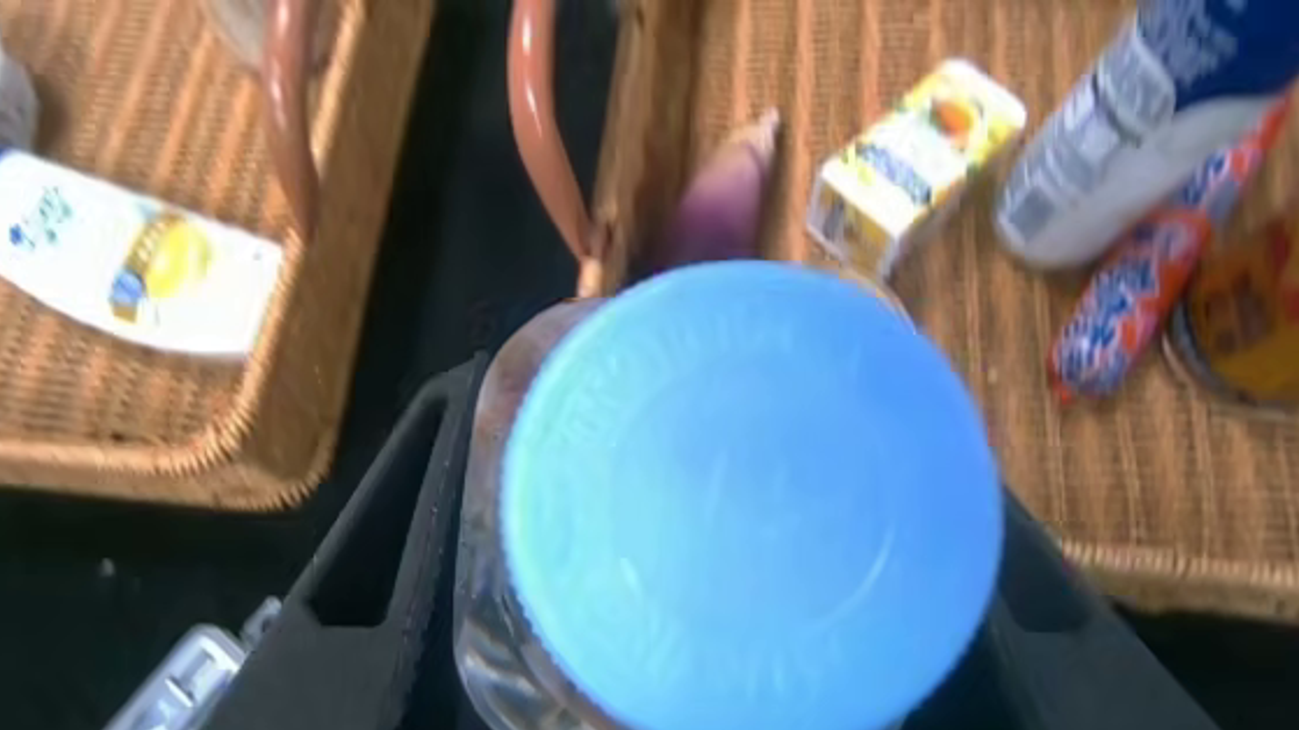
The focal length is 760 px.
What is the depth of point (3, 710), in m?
0.292
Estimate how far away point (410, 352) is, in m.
0.332
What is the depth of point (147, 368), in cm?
33.2
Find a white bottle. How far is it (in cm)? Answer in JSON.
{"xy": [159, 275], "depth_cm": 30.6}
